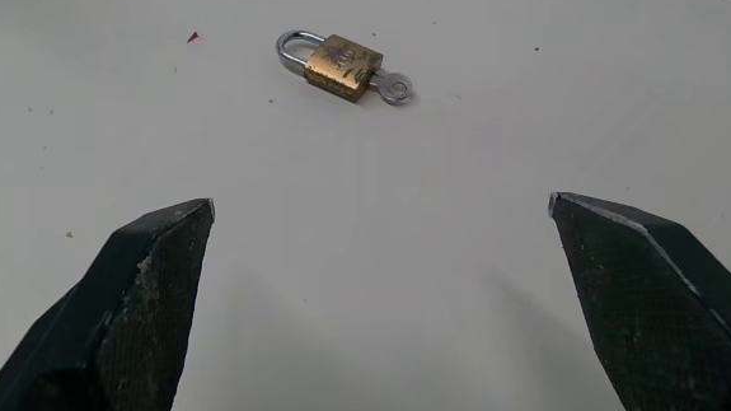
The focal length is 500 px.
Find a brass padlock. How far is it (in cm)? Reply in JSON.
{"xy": [343, 68], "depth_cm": 19.2}
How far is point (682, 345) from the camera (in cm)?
6.5
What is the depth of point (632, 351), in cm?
7.5
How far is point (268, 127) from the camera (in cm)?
18.2
